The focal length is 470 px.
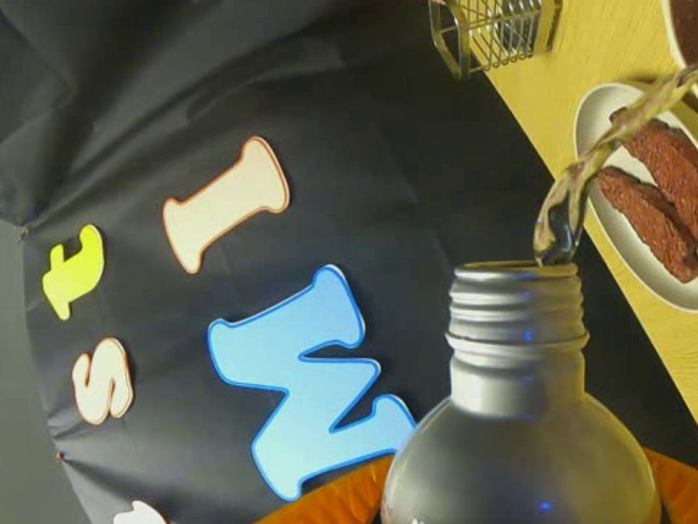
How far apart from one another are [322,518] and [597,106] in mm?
356

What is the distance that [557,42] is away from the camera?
376 mm

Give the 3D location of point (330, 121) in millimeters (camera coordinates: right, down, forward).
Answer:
(-44, -269, 785)

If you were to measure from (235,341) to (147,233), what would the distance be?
34.7cm

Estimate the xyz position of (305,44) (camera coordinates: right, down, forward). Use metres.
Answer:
(-0.125, -0.491, 0.869)

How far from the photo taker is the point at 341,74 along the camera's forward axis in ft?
2.679

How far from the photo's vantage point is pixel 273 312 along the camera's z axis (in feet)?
2.363

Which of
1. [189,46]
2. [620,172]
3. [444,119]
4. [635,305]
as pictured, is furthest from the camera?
[189,46]

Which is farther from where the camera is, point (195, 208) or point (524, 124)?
point (195, 208)

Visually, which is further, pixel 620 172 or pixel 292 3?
pixel 292 3

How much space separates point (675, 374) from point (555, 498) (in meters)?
0.453

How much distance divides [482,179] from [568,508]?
0.623 meters

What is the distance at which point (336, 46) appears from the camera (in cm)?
84.9

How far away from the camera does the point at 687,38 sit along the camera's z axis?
100 millimetres

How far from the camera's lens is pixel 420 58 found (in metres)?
0.760

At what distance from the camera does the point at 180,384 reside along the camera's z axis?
76.7 cm

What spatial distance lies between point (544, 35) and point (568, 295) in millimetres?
404

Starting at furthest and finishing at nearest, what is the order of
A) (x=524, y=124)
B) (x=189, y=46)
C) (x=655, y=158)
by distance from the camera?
(x=189, y=46) → (x=524, y=124) → (x=655, y=158)

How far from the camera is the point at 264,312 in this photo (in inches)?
28.63

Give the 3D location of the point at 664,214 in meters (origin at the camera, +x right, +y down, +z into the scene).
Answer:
(0.208, -0.039, 0.264)

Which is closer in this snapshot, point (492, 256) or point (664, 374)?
point (664, 374)

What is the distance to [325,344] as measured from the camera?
0.671 m

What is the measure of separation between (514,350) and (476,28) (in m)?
0.393
